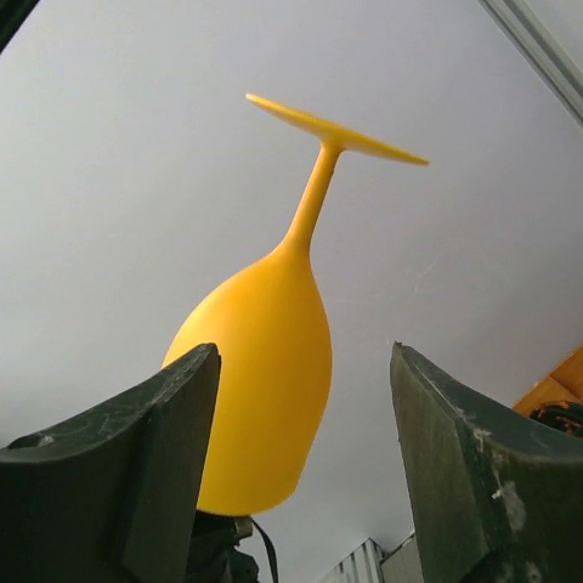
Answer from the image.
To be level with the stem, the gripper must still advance 7.0 centimetres.
